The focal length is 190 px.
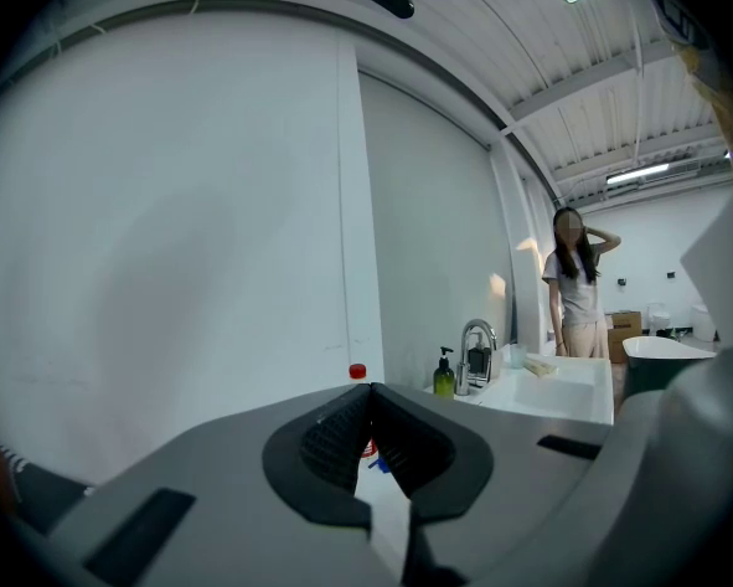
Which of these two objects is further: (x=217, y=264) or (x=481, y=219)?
(x=481, y=219)

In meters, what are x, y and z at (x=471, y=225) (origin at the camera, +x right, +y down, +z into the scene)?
(0.711, -0.465, 1.125)

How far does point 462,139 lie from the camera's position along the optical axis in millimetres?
1236

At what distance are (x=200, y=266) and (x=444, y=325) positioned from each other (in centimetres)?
97.3

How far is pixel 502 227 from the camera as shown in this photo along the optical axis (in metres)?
1.449

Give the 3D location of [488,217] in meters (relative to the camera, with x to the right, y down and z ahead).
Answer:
(0.973, -0.613, 1.285)

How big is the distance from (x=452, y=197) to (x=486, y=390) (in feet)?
3.479

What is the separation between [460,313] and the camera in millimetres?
987

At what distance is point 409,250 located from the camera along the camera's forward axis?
81.1 centimetres

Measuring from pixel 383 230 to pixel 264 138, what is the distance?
52.4 cm

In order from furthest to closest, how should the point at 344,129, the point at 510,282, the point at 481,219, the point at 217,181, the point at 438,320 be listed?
1. the point at 510,282
2. the point at 481,219
3. the point at 438,320
4. the point at 344,129
5. the point at 217,181

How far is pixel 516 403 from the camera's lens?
1.975 ft

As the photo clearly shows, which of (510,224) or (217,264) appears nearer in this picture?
(217,264)

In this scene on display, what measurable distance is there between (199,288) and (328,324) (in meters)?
0.289

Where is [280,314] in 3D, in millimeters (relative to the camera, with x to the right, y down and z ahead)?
(-185, 45, 383)

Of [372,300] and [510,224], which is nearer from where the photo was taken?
[372,300]

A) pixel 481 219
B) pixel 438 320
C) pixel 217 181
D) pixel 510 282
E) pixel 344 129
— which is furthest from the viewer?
pixel 510 282

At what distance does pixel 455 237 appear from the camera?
100.9 cm

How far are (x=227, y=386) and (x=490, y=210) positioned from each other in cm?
190.2

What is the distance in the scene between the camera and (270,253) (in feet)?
1.247

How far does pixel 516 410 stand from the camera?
567mm

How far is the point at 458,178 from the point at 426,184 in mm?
417

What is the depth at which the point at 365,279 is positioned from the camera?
1.592 feet
